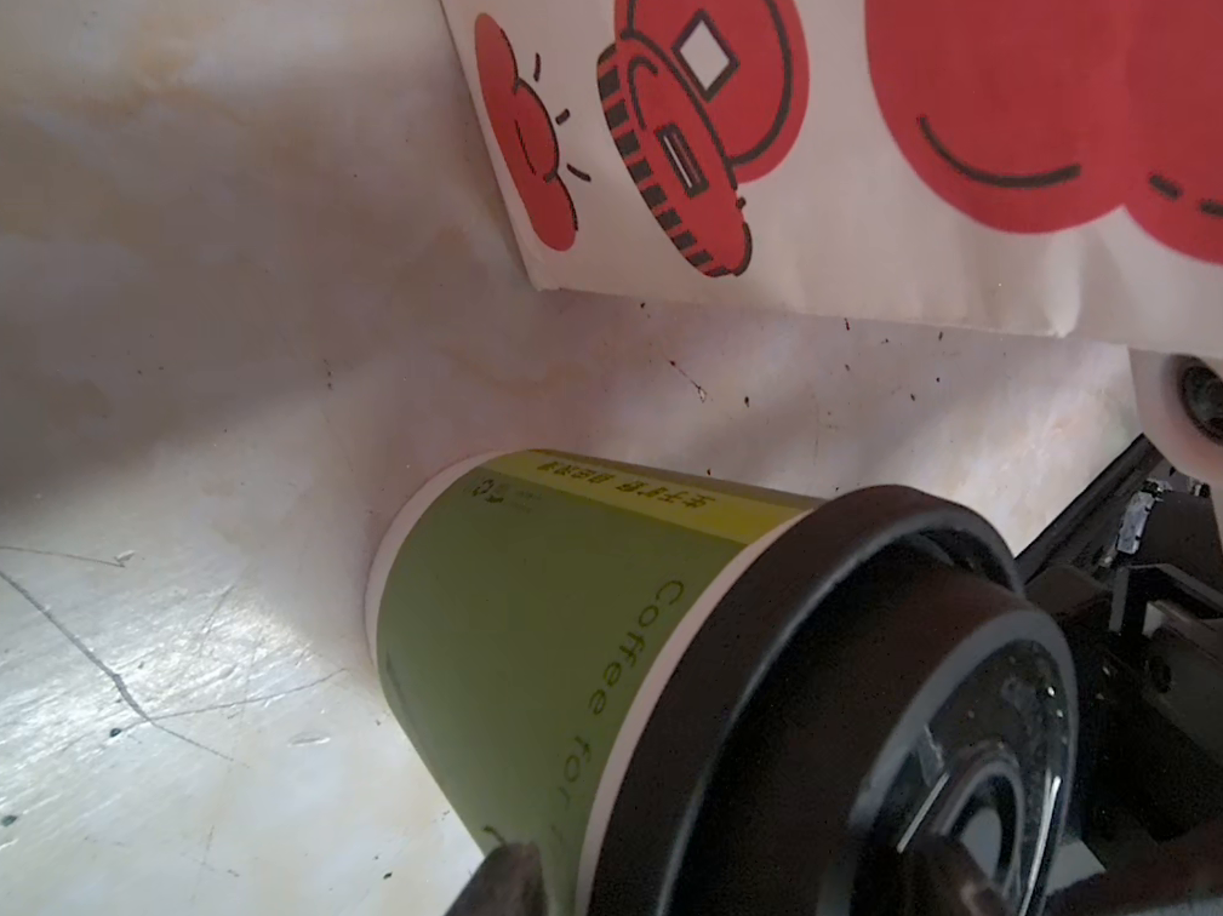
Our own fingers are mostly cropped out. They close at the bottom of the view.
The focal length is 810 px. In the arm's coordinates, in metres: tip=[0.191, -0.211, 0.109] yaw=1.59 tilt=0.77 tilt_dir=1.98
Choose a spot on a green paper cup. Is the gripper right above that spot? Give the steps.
Green paper cup: at (552, 570)
Going straight down, the gripper lands at: (708, 902)
Offset right in the picture ≈ 0.008 m, ignoring height (the point only appears left of the landing spot because of the viewpoint)
Offset up in the picture ≈ 0.024 m
Picture right, in the arm's axes = (cos(yaw), sin(yaw)) = (cos(1.59), sin(1.59)) = (-0.019, 1.000)
Picture up, in the arm's axes = (-sin(yaw), cos(yaw)) = (-1.000, -0.019)
Move = offset right · picture right + offset up · picture up = 0.008 · (-0.019, 1.000) + 0.024 · (-1.000, -0.019) = (-0.024, 0.008) m
New position = tip + move = (0.191, -0.211) + (-0.024, 0.008) = (0.167, -0.203) m
Length of the move = √((-0.024)² + 0.008²) = 0.025 m
Lined up (within 0.02 m)? 0.025 ≥ 0.02, so no
